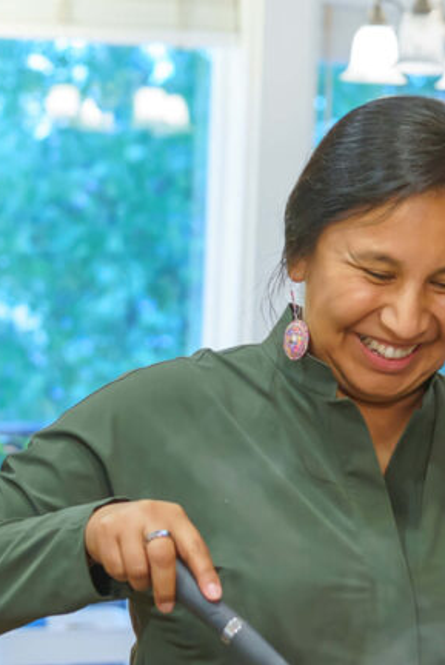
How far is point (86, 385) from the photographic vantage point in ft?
17.8

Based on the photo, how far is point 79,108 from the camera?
5.27 m

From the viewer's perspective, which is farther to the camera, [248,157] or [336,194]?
[248,157]

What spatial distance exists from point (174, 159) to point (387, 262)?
12.6 feet

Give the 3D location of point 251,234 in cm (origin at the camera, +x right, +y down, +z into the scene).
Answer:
(9, -29, 524)

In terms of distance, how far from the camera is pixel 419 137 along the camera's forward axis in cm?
160

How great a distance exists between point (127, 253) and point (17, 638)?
122 cm

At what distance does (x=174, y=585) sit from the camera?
4.13 ft

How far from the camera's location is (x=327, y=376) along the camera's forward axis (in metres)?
1.64

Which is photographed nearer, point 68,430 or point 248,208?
point 68,430

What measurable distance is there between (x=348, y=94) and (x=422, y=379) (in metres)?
3.86

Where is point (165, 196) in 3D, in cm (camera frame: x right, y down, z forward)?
(-17, -42, 539)

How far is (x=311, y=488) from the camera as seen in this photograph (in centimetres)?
162

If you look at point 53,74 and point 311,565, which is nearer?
point 311,565

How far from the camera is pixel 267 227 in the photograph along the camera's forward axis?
5251 mm

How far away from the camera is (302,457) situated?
1628 millimetres

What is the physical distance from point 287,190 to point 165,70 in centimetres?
52

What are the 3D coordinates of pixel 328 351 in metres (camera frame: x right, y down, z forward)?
(0.10, 0.02, 1.63)

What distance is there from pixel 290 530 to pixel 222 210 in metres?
3.84

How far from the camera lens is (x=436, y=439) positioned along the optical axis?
1.70 m

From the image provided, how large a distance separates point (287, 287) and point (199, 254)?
366 cm
